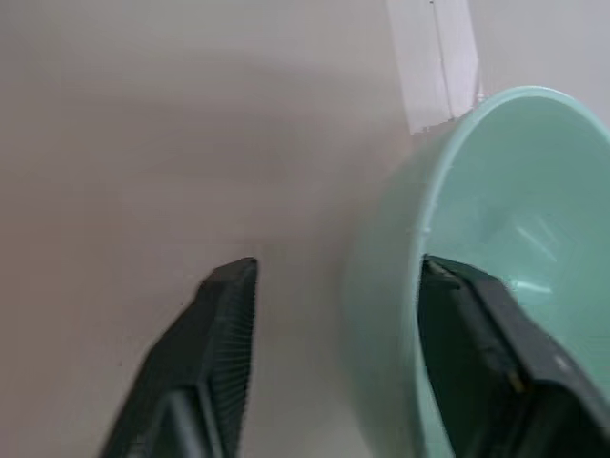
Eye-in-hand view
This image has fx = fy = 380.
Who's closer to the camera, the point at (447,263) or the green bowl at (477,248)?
point at (447,263)

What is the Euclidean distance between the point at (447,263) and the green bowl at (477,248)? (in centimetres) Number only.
7.7

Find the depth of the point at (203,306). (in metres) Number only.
0.072

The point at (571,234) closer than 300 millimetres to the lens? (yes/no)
yes

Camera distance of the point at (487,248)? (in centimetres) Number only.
14.8

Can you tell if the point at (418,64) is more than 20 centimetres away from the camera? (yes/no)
no

